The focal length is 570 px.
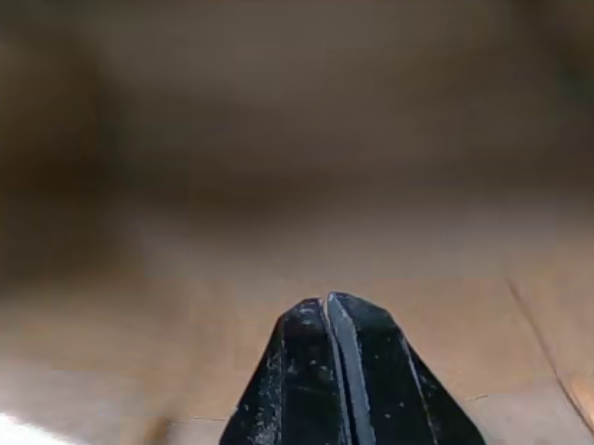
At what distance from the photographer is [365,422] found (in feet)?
0.21

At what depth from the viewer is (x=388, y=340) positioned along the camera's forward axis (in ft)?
0.22

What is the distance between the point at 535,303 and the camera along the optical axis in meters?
0.12

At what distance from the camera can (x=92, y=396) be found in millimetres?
100

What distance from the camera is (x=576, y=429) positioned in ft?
0.29

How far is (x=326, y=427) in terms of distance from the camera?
64 mm

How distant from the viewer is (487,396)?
0.10 metres

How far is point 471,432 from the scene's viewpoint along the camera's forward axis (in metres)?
0.06

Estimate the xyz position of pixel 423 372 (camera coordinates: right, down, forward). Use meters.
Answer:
(0.015, 0.018, 0.070)

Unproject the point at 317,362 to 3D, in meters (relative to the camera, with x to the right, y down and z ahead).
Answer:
(0.002, 0.015, 0.059)

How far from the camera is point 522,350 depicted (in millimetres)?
107

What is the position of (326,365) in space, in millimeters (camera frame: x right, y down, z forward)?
(3, 15, 58)
